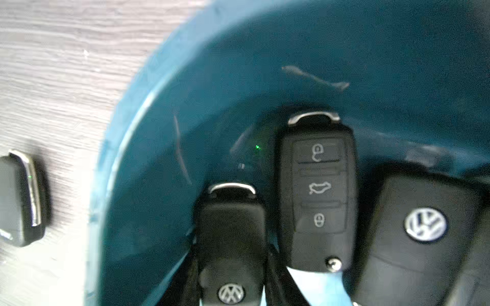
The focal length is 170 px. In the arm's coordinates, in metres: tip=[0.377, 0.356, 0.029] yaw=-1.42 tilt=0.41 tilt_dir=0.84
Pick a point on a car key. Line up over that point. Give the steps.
Car key: at (232, 238)
Going straight down, the gripper lands at: (239, 251)
Offset right in the image ≈ 0.002 m
Offset up in the image ≈ 0.021 m
Image right, in the arm's axes = (cos(yaw), sin(yaw)) = (cos(-1.42), sin(-1.42)) = (0.150, -0.989)
Image up, in the arm's axes = (-sin(yaw), cos(yaw)) = (0.989, 0.150)
Move = offset right × image right + offset up × image up = 0.002 × (0.150, -0.989) + 0.021 × (0.989, 0.150) = (0.021, 0.001) m
Goal = tip + move = (0.377, 0.356) + (0.021, 0.001) = (0.398, 0.357) m
Distance to move = √(0.021² + 0.001²) = 0.021 m
Lined up to begin with (within 0.02 m)? 0.021 ≥ 0.02, so no
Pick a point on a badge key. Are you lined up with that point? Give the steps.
Badge key: at (424, 233)
Going straight down, the gripper lands at: (239, 251)
Offset right in the image ≈ 0.072 m
Offset up in the image ≈ 0.029 m
Image right, in the arm's axes = (cos(yaw), sin(yaw)) = (cos(-1.42), sin(-1.42)) = (0.150, -0.989)
Image up, in the arm's axes = (-sin(yaw), cos(yaw)) = (0.989, 0.150)
Move = offset right × image right + offset up × image up = 0.072 × (0.150, -0.989) + 0.029 × (0.989, 0.150) = (0.039, -0.067) m
Goal = tip + move = (0.377, 0.356) + (0.039, -0.067) = (0.416, 0.289) m
Distance to move = √(0.039² + (-0.067)²) = 0.078 m
Lined up (within 0.02 m)? 0.078 ≥ 0.02, so no
